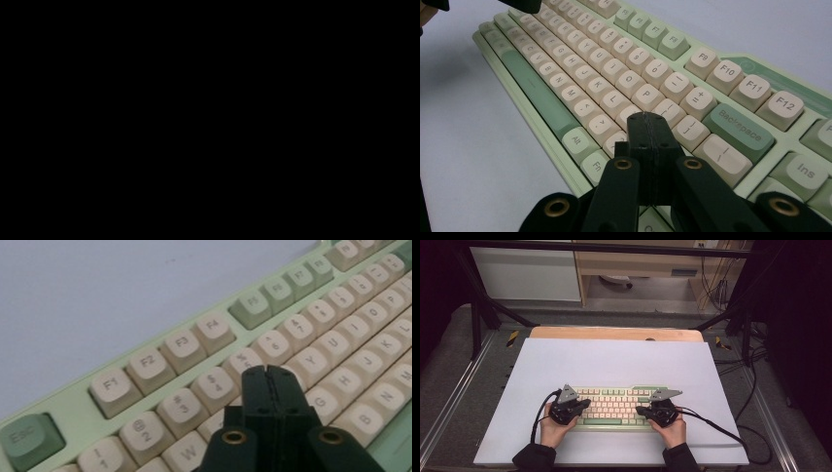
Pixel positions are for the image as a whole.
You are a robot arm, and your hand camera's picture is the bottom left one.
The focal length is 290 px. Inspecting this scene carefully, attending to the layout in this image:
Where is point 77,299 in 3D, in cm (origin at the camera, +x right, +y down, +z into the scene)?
(-9.3, -4.0, 22.6)

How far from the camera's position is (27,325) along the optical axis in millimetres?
212

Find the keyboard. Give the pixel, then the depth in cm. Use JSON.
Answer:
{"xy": [354, 313], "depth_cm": 16.7}

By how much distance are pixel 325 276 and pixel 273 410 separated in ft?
0.450

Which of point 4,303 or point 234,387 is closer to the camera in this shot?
point 234,387

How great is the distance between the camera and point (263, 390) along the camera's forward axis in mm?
84

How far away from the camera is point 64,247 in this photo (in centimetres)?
26.7

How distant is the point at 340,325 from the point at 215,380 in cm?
8.1

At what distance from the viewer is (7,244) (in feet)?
0.886

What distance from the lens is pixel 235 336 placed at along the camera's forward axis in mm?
162

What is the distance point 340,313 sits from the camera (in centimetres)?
16.6

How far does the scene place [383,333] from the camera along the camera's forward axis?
159 mm

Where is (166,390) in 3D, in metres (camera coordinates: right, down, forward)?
(-0.018, 0.017, 0.142)

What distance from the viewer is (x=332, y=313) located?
6.41 inches

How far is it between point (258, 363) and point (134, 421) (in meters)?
0.064

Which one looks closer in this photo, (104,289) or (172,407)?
(172,407)

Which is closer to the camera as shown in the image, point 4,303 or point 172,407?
point 172,407

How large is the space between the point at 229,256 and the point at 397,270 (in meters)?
0.130
